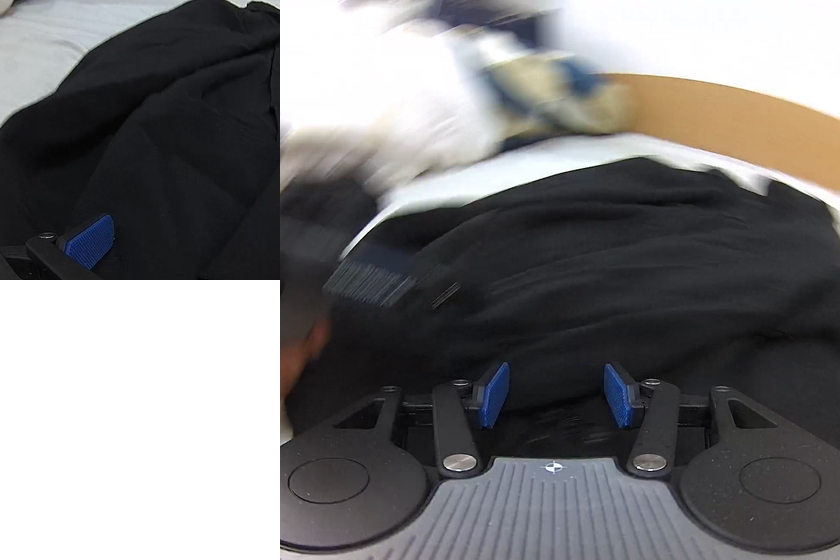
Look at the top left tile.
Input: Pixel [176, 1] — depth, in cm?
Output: About 60.5 cm.
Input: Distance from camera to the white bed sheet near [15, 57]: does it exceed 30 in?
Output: No.
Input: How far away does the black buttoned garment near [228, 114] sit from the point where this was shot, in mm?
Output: About 229 mm.
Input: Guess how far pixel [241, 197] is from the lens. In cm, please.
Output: About 17.6 cm.
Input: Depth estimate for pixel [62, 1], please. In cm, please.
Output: About 56.8 cm.
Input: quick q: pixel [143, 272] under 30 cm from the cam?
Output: Yes.
